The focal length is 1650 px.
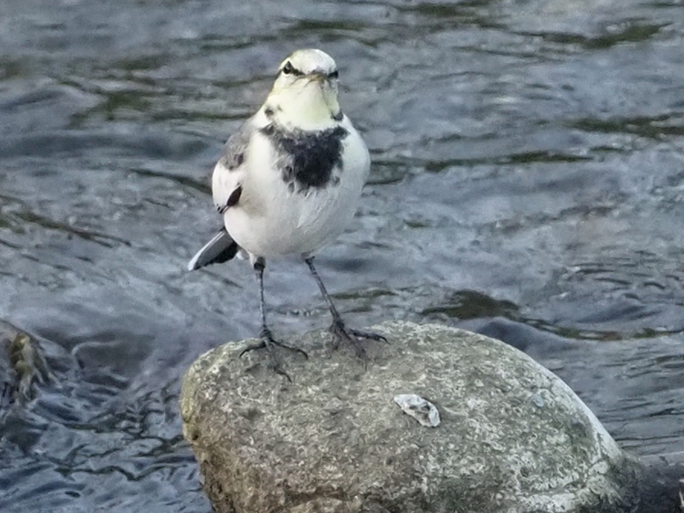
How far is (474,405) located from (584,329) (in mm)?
3370

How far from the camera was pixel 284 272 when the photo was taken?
10.2 m

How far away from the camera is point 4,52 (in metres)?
13.1

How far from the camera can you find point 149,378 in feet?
29.5

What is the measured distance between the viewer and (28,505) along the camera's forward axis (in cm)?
757

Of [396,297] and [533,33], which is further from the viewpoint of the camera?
[533,33]

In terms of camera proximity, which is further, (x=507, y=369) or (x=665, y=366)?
(x=665, y=366)

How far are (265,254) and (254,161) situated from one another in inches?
19.4

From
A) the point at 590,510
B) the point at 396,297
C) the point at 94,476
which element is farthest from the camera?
the point at 396,297

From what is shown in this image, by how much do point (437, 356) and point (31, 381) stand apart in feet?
9.59

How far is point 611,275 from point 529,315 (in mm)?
729

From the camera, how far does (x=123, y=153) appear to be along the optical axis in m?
11.7

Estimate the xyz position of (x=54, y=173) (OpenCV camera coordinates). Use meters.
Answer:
(-1.99, -0.58, 11.46)

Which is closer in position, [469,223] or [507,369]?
[507,369]

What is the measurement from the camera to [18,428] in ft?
26.9

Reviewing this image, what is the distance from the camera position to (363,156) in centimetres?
634

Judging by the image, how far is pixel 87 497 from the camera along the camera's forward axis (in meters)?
7.67

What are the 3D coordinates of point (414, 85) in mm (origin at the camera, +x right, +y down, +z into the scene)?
(543, -1283, 12431)

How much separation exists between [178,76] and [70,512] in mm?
5835

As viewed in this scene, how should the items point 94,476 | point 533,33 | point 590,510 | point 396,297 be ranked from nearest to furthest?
point 590,510, point 94,476, point 396,297, point 533,33

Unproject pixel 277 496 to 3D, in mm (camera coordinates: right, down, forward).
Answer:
(-234, 865, 5929)

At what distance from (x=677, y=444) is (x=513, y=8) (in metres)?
6.52

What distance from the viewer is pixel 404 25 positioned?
13.4 metres
